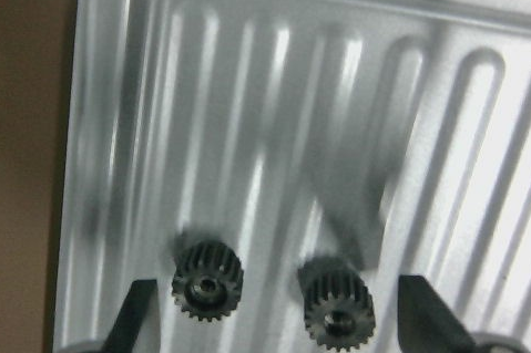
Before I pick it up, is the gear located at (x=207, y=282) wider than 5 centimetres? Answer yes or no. No
